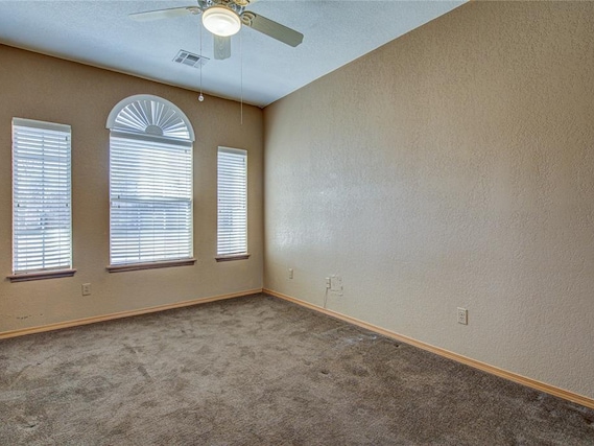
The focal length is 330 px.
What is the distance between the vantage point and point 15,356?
108 inches

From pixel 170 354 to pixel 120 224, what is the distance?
5.78 ft

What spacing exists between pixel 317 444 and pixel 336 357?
0.99m

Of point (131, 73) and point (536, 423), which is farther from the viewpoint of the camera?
point (131, 73)

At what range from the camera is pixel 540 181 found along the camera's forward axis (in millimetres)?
2073

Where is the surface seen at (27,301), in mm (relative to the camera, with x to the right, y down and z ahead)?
(-2604, 758, 3276)

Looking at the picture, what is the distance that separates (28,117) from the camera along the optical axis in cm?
325

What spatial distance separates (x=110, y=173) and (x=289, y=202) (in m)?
2.09

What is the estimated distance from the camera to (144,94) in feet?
12.7

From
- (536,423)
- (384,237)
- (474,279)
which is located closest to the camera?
(536,423)

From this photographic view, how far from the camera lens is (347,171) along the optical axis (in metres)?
3.51

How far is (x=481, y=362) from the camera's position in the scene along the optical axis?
237cm

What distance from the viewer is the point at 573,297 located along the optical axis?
6.36 ft

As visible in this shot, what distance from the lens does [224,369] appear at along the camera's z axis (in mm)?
2468

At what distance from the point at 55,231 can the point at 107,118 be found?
130 cm

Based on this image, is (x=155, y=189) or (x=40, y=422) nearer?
(x=40, y=422)

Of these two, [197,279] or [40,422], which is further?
[197,279]

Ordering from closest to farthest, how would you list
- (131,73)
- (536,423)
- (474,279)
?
(536,423)
(474,279)
(131,73)

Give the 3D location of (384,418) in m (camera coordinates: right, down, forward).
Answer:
(0.50, 1.11, 1.83)

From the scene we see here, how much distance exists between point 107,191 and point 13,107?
1064 mm

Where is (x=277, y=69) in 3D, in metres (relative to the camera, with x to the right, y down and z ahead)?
(-0.21, -1.68, 3.58)

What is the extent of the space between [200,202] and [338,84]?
2.24m

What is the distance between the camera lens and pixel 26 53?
325 centimetres
